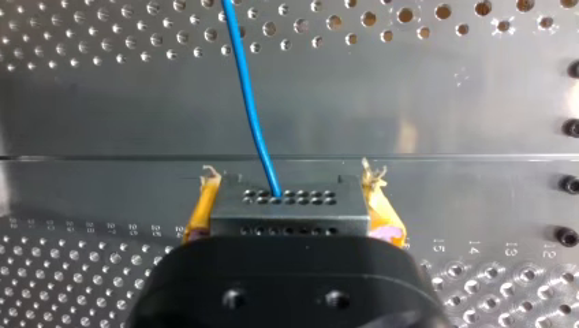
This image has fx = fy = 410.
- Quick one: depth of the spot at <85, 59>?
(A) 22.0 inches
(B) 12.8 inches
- (B)
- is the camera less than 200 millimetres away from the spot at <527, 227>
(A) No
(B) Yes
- (A)
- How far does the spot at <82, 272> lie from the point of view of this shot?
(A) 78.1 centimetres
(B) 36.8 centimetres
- (B)
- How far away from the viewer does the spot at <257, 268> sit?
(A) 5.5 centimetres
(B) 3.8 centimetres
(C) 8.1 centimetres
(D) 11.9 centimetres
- (C)
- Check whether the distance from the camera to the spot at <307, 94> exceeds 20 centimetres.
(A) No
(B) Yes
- (B)
